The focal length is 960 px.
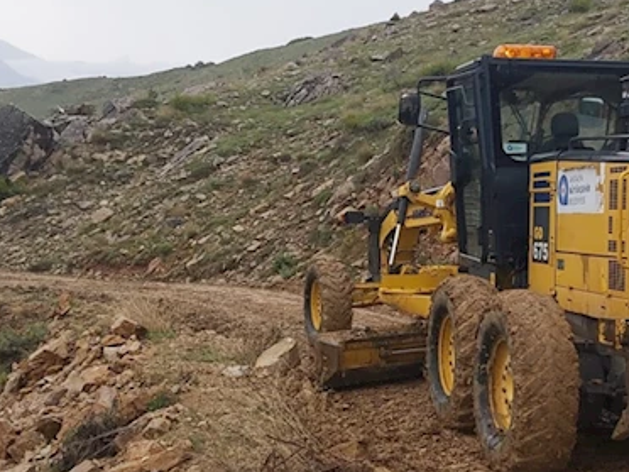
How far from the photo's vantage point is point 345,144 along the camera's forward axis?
77.2ft

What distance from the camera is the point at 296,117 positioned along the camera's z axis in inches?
1185

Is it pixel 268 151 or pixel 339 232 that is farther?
pixel 268 151

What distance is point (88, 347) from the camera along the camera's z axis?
500 inches

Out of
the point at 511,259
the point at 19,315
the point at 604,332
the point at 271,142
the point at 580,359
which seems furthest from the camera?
the point at 271,142

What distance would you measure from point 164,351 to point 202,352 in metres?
0.51

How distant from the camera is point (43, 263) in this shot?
23.7 metres

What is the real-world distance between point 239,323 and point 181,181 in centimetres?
1370

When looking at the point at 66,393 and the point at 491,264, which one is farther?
the point at 66,393

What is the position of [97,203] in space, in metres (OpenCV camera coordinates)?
(-6.06, -0.89, 27.07)

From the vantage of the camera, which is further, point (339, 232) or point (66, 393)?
point (339, 232)

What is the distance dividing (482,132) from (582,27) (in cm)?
1942

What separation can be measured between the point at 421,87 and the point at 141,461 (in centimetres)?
412

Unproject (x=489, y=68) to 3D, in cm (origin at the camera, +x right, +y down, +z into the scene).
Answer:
(142, -136, 782)

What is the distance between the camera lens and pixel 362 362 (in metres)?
9.28

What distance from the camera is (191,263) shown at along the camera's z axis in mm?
20390

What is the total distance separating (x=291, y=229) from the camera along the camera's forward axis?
66.1 feet

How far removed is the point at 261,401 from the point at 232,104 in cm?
2687

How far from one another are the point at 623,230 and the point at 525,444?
4.98ft

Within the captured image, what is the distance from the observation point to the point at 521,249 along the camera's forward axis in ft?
25.8

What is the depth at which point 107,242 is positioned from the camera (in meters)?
23.6

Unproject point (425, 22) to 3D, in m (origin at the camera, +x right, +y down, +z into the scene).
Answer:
(4.82, -9.25, 41.98)

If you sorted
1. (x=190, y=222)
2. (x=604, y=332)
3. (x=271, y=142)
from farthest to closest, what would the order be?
(x=271, y=142), (x=190, y=222), (x=604, y=332)
